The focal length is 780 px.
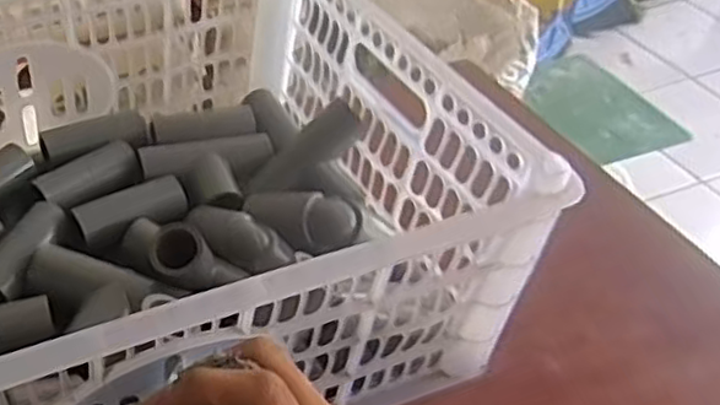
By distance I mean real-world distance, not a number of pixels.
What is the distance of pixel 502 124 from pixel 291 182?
0.423 feet

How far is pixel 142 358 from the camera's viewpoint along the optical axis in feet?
1.03

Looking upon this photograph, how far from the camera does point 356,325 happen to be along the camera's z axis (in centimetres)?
39.4

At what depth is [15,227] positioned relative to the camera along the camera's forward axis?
417mm

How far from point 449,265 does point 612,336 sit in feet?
0.39

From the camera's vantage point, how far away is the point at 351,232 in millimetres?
451

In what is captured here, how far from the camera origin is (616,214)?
24.10 inches

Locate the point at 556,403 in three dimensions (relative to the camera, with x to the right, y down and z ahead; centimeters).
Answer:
(10.5, 11.5, 48.3)

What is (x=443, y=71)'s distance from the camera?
0.45 metres

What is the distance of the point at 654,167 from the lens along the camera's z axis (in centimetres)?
195.2

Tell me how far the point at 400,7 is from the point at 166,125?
0.59 metres

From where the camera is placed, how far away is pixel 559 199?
39.3 centimetres

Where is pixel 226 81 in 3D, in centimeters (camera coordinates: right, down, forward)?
(-8.4, -7.5, 47.9)

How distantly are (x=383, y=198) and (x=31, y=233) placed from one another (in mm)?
225

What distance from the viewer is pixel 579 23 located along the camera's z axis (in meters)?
2.21

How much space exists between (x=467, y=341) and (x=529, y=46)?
78.2cm

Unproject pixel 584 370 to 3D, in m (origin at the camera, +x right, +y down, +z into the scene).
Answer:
(0.125, 0.100, 0.508)
